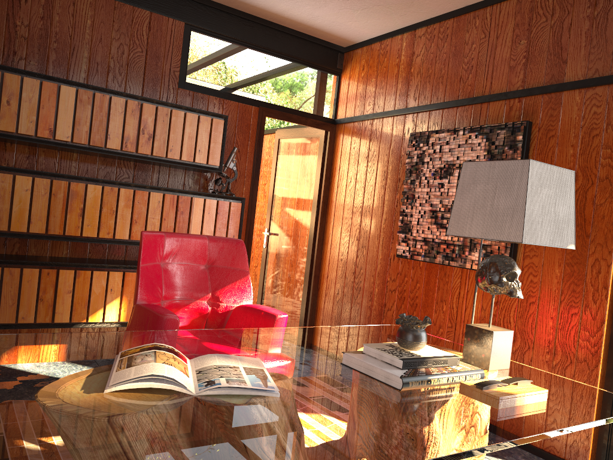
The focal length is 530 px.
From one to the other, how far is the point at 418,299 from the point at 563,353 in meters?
1.03

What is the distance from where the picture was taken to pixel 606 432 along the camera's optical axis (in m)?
2.58

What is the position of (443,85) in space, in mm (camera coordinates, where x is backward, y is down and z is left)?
(-3550, -967, -915)

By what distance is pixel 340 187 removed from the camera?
14.4ft

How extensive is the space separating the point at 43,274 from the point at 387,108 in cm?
259

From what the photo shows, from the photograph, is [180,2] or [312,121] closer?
[180,2]

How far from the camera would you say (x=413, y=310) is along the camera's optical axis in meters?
3.60

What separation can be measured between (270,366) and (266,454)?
61 cm

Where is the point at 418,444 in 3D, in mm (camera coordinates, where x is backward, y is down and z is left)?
(-1146, 462, -242)

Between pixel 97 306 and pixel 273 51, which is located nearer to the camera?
pixel 97 306

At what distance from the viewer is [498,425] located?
51.9 inches

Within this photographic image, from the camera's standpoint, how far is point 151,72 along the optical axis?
361cm

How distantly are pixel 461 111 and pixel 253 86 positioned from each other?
1.59m

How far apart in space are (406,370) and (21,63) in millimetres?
2921

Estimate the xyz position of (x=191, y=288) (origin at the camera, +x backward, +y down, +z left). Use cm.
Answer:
(-273, 30, 59)

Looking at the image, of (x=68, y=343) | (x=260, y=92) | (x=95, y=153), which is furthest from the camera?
(x=260, y=92)

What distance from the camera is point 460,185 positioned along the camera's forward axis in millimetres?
1935

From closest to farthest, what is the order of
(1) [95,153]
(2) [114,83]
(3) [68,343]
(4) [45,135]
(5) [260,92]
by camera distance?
(3) [68,343]
(4) [45,135]
(1) [95,153]
(2) [114,83]
(5) [260,92]

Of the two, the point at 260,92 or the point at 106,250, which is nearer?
the point at 106,250

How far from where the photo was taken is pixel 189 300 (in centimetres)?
272

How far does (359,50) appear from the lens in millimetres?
4328

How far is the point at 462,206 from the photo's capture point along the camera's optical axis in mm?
1913

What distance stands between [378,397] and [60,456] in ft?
2.65
